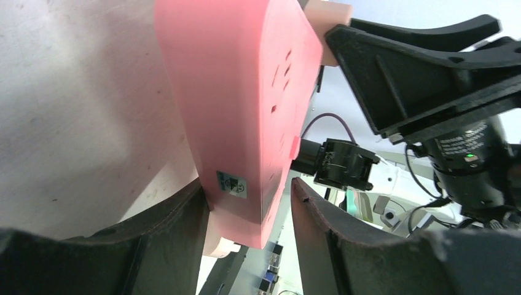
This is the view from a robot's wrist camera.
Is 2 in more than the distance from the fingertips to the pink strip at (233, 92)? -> no
